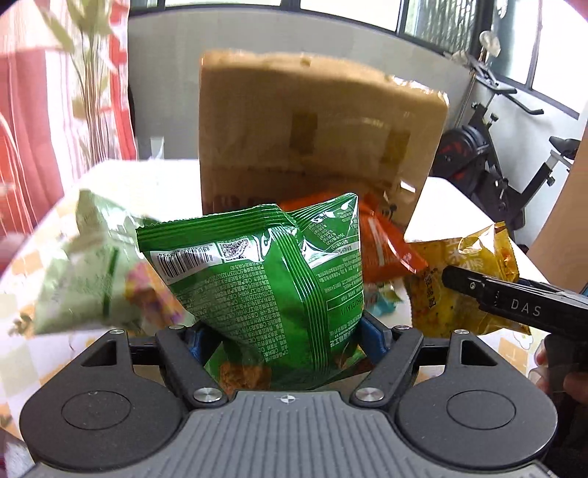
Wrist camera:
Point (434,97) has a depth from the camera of 0.240 m.
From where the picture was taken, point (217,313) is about 0.099 m away.
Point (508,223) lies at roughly 1.173 m from the camera.
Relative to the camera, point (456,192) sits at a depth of 0.589 m.
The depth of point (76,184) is 0.433 m.
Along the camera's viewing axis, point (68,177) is 0.427 m out.
